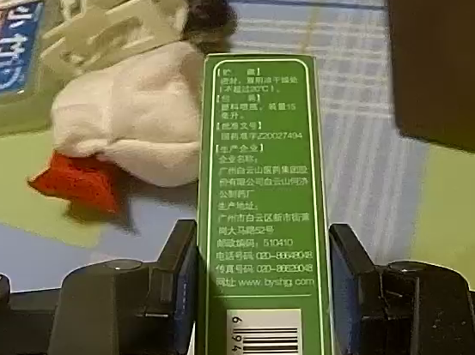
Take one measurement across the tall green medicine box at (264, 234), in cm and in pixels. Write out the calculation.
Actual span ≈ 2.6 cm
Edges: (197, 236), (326, 234)
Span in the image = √((326 - 197)² + (236 - 234)²) = 129 px
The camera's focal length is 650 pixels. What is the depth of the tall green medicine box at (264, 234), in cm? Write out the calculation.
Depth = focal length × actual span / span in the image = 650 × 2.6 / 129 = 13.1 cm
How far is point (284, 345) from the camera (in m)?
0.11
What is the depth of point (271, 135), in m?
0.14
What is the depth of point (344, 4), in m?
0.37
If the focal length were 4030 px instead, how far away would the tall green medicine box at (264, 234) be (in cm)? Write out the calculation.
Depth = focal length × actual span / span in the image = 4030 × 2.6 / 129 = 81.2 cm
